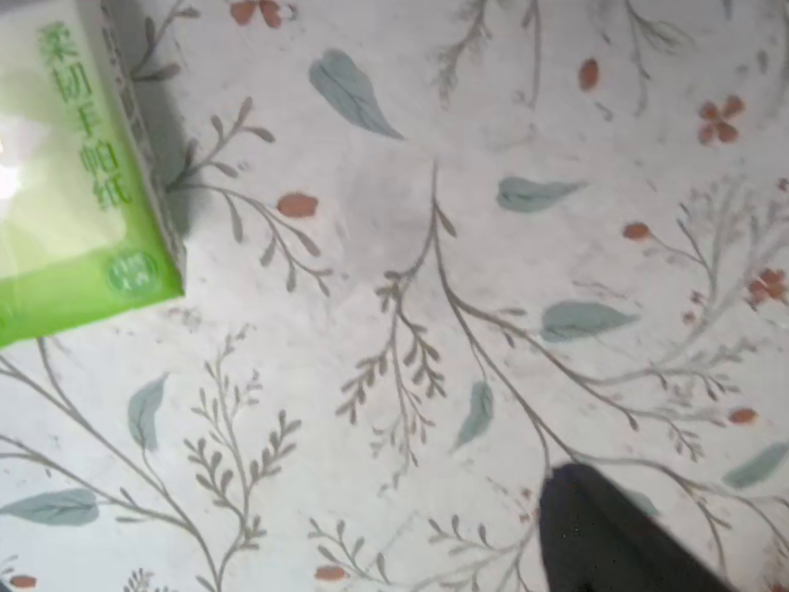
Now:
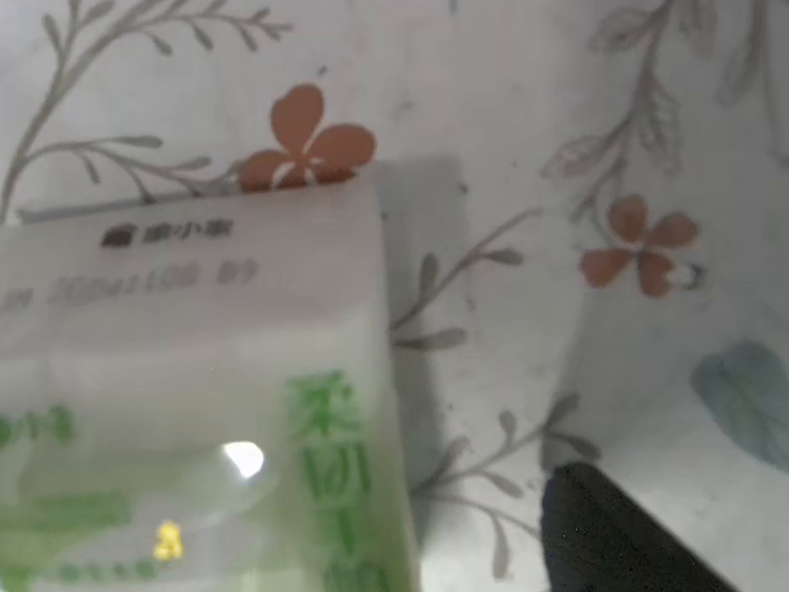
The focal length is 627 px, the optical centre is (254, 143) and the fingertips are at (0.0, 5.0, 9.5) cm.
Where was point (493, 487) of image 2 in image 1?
[220, 172]
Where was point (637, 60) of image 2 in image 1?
out of view
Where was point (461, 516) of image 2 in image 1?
[206, 197]
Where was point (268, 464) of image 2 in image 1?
[36, 83]
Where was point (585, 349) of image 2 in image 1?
[248, 67]
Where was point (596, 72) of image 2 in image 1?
out of view
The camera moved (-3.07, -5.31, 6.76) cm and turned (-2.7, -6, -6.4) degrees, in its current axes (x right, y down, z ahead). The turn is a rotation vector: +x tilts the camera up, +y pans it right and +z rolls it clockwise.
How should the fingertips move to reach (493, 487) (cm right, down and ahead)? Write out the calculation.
Same point in image 1: (220, 172)
Lens distortion: small
With the camera's turn undone = (220, 172) rotated by (2.7, 6, 6.4) degrees = (284, 142)
Disparity in y = 142 − 487 = -345 px
Pixels from centre = 142 − 143 = -1 px
Depth = (focal length × move down − pixels from centre × move ahead) / disparity = (627 × (-5.31) − (-1) × 6.76) / (-345) = (-3329.37 − (-6.76)) / (-345) = -3322.61 / (-345) = 9.6 cm
Right of the camera ≈ 3.7 cm
Down from the camera ≈ 4.9 cm
From the fingertips = (right, down, depth) − fingertips = (3.7, 4.9, 9.6) − (0.0, 5.0, 9.5) = (3.7, -0.1, 0.1) cm
Is that point where the fingertips would close? maybe
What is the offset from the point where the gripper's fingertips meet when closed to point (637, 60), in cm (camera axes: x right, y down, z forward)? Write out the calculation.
Same point in image 1: out of view, so can't triangulate
Estimated depth ≈ 7.6 cm
Right of the camera = (x − centre x) × depth / focal length = (637 − 254) × 7.6 / 627 = 4.6 cm
Down from the camera = (y − centre y) × depth / focal length = (60 − 143) × 7.6 / 627 = -1.0 cm
From the fingertips = (right, down, depth) − fingertips = (4.6, -1.0, 7.6) − (0.0, 5.0, 9.5) = (4.6, -6.0, -1.9) cm
Is that point where the fingertips would close? no
